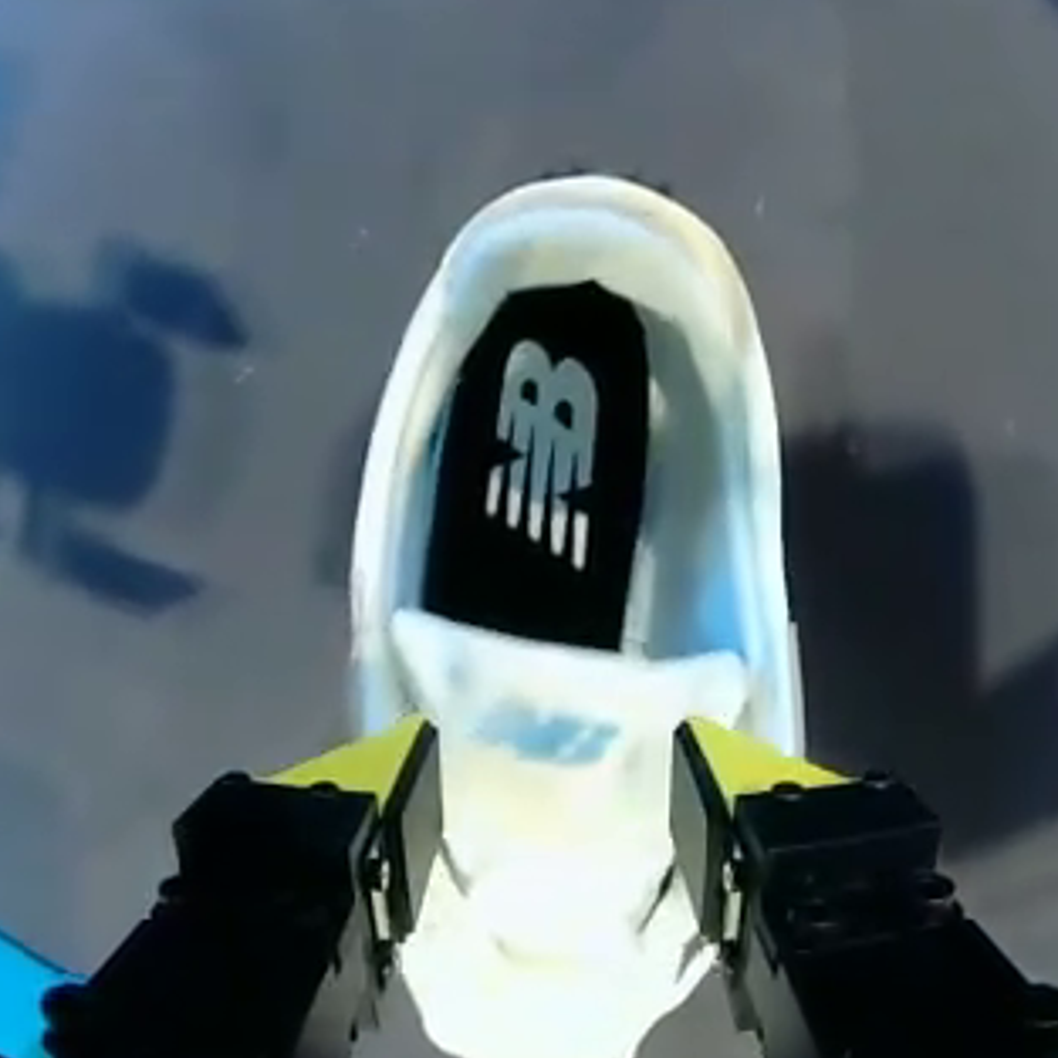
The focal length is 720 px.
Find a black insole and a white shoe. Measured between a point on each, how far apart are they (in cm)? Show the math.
Black insole: pixel (545, 424), depth ~ 18.1 cm
White shoe: pixel (569, 525), depth ~ 18.7 cm
Gap across the image ~ 2.7 cm
Depth gap = 18.7 - 18.1 = 0.6 cm
Total distance = sqrt(gap across the image**2 + depth gap**2) = sqrt(2.7**2 + 0.6**2) = 2.8 cm
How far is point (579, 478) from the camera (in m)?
0.186
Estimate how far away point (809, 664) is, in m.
0.223
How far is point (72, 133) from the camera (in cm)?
23.4
